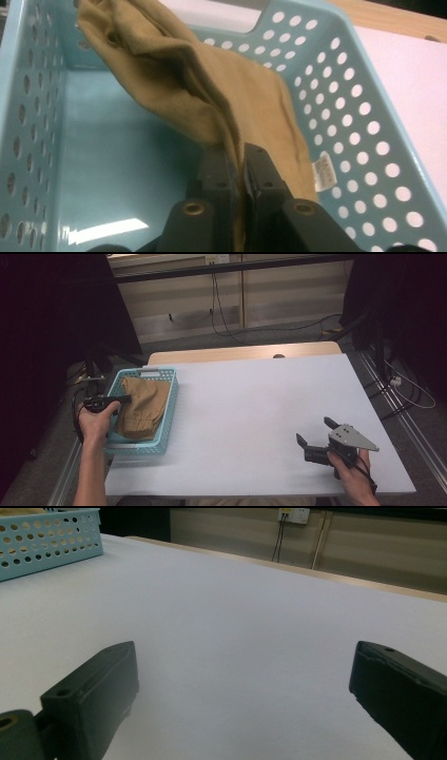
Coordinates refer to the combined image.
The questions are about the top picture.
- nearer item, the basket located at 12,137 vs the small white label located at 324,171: basket
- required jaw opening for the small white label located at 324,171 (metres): 0.016
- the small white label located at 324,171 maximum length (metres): 0.029
